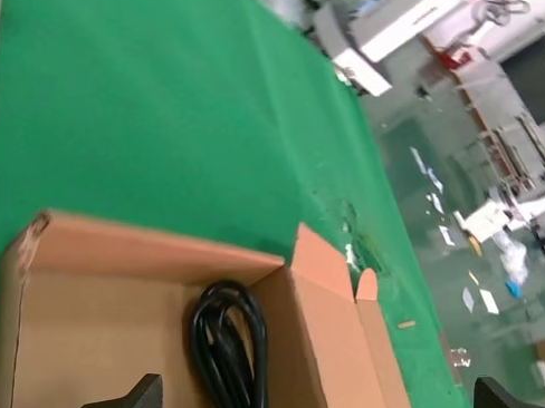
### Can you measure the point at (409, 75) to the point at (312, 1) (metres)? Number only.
1.84

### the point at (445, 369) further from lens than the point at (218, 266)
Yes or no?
Yes.

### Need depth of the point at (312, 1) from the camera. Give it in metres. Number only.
3.50

